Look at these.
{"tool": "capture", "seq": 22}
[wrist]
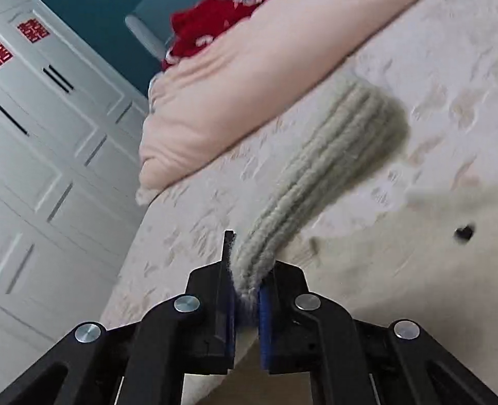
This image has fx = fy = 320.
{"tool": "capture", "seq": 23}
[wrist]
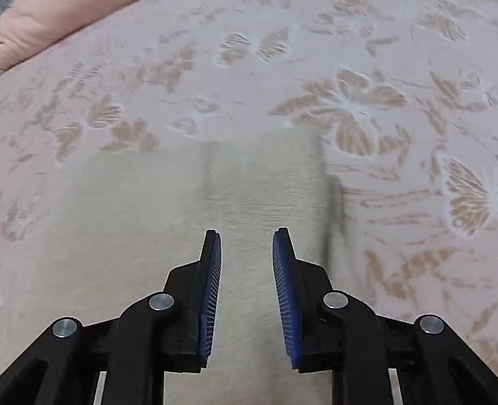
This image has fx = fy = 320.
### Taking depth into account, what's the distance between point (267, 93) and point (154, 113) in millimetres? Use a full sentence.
The real-world distance between point (267, 93) and point (154, 113) is approximately 159 millimetres.

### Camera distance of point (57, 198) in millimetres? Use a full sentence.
The z-distance from the camera to point (57, 198) is 377 millimetres.

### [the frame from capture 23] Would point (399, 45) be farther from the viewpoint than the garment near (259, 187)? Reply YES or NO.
YES

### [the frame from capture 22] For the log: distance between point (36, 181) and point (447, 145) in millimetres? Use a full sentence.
Taking depth into account, point (36, 181) and point (447, 145) are 1551 millimetres apart.

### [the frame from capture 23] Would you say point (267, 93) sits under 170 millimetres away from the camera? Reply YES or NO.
NO

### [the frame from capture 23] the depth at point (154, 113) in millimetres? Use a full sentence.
From where the picture was taken, point (154, 113) is about 410 millimetres away.

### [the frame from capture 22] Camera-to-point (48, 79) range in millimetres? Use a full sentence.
From the lens, point (48, 79) is about 1477 millimetres away.

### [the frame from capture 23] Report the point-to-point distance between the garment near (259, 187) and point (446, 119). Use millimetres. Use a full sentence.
A straight line from the garment near (259, 187) to point (446, 119) would be 225 millimetres long.

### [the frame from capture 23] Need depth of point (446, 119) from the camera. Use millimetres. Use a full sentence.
Measured from the camera, point (446, 119) is 282 millimetres away.

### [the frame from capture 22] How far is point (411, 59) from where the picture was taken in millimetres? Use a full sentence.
The depth of point (411, 59) is 481 millimetres.

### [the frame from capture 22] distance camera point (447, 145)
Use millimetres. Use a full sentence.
The camera sees point (447, 145) at a depth of 329 millimetres.

